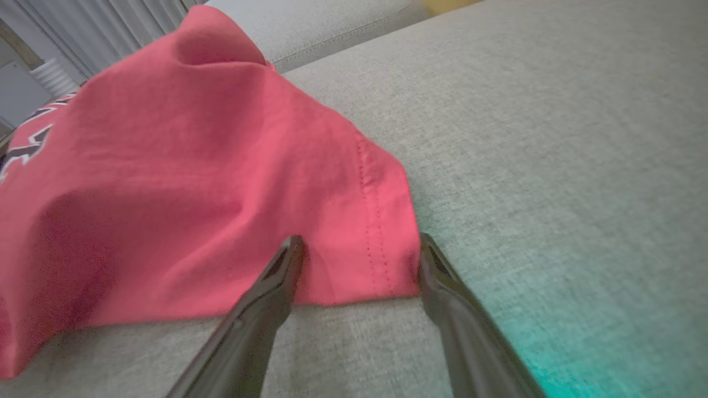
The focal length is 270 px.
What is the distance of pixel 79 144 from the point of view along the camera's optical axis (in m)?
0.10

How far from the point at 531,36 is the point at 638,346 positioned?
196 mm

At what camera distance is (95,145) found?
4.15 inches

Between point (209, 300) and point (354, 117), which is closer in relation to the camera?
point (209, 300)

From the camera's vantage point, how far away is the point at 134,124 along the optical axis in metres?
0.11

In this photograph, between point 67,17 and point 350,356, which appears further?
point 67,17

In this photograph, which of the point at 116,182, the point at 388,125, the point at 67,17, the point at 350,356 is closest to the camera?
the point at 350,356

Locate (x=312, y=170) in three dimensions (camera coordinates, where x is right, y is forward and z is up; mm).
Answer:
(-17, 110, 20)

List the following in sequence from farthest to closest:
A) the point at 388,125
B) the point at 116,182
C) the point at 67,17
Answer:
the point at 67,17, the point at 388,125, the point at 116,182

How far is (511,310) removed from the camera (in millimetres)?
80

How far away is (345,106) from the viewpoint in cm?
17.2

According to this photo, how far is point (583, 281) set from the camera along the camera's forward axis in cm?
8.0

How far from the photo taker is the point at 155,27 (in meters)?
2.64

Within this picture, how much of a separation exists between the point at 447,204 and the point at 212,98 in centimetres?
10.7

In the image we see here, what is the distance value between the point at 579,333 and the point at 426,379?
0.04 metres

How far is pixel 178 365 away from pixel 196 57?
5.00 inches

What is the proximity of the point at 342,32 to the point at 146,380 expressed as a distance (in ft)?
1.60

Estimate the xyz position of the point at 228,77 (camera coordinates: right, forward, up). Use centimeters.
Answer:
(-5.4, 11.5, 6.1)

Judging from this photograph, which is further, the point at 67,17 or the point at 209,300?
the point at 67,17

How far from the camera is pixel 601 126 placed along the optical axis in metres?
0.11

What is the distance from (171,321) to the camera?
0.350ft

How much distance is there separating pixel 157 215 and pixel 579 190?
164 millimetres

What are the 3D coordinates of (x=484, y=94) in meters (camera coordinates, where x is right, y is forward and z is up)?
(0.069, 0.145, 0.068)
